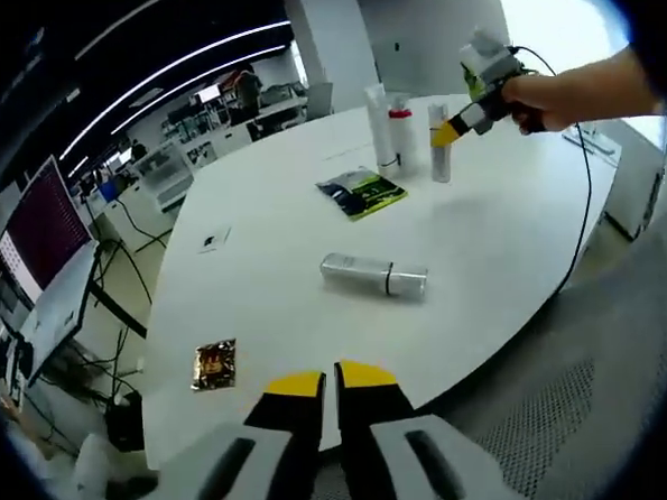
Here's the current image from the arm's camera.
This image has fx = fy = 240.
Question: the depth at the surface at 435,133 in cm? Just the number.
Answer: 28

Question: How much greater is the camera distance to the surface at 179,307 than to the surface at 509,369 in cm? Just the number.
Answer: 16

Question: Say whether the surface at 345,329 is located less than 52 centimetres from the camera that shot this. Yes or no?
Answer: yes

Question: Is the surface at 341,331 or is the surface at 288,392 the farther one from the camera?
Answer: surface at 341,331

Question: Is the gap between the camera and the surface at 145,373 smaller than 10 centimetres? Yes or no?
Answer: no

